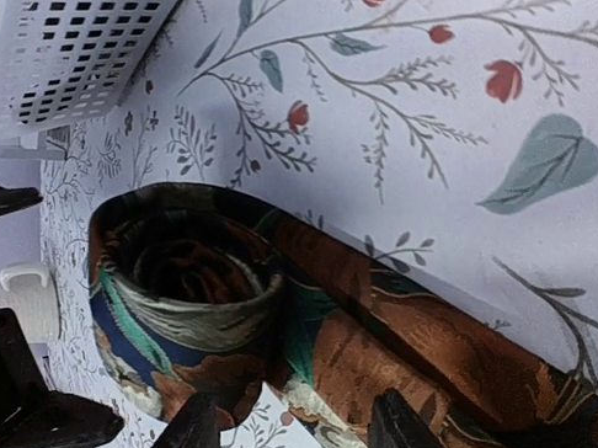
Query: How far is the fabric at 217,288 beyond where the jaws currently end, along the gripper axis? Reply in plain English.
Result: The fabric at 217,288 lies ahead of the gripper tips, along the gripper axis, by 0.060 meters.
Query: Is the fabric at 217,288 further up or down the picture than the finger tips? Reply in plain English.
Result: In the picture, the fabric at 217,288 appears further up.
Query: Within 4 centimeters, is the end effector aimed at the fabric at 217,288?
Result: yes
